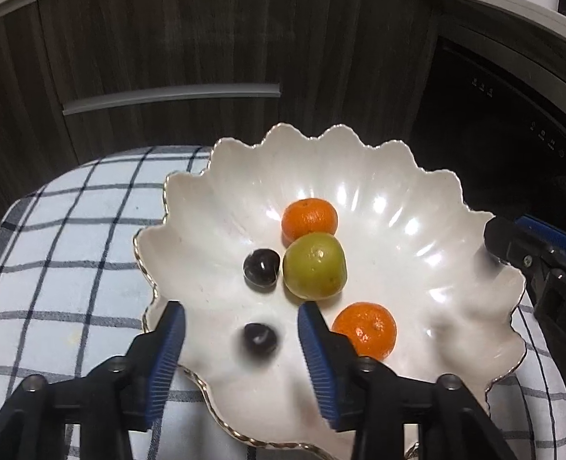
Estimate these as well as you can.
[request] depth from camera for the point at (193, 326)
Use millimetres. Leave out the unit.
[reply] 169
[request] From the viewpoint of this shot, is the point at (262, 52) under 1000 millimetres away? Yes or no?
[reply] Yes.
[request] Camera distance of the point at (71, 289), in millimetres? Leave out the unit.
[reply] 198
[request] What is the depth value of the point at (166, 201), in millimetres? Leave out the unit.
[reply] 199
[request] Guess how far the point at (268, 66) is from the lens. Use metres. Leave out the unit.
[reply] 0.645
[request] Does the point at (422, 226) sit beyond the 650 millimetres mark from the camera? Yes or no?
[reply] No.
